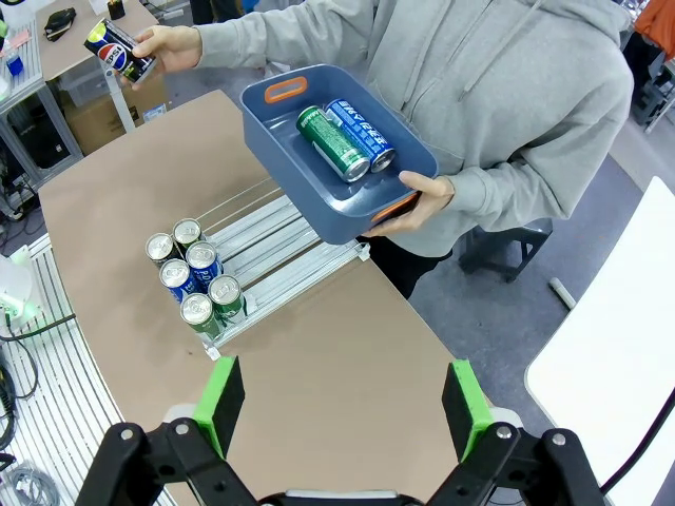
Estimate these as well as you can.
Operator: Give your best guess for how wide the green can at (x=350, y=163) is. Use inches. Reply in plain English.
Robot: The physical width of the green can at (x=350, y=163) comes out to 1.9 inches.
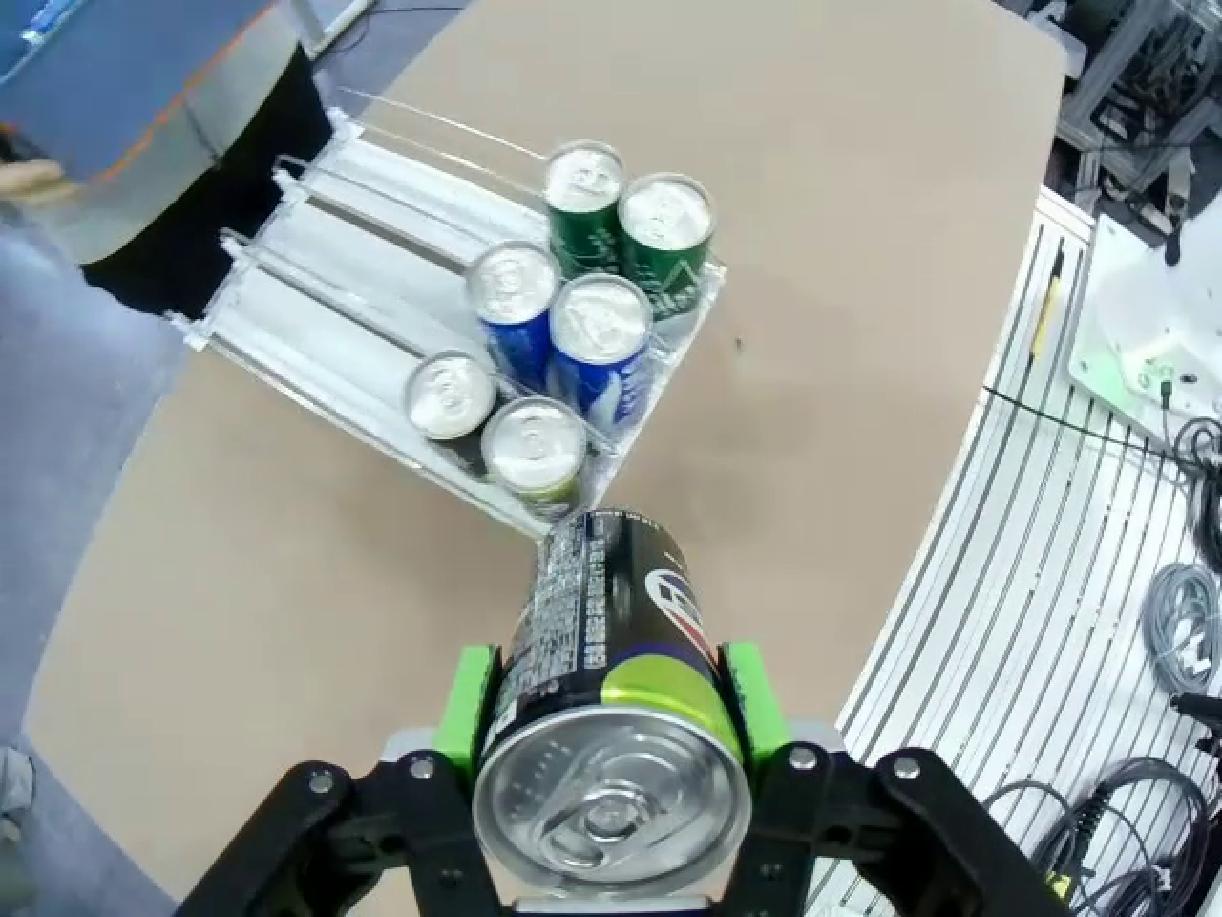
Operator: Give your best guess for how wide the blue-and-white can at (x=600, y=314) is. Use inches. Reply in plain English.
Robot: The physical width of the blue-and-white can at (x=600, y=314) comes out to 1.8 inches.
